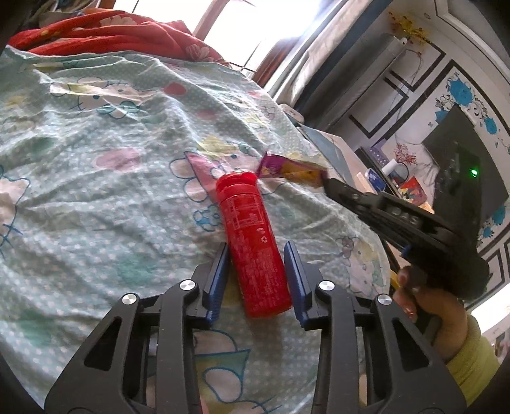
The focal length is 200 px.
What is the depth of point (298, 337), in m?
0.112
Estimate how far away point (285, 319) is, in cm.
11.6
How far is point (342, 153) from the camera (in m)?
1.084
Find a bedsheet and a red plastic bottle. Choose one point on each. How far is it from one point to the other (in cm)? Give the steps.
Bedsheet: pixel (115, 147), depth ≈ 12.0 cm
Red plastic bottle: pixel (252, 243), depth ≈ 10.7 cm
Difference in the image plane ≈ 12.5 cm
Depth difference = 12.0 - 10.7 = 1.3 cm
Total distance = √(difference in the image plane² + depth difference²) = √(12.5² + 1.3²) = 12.6 cm
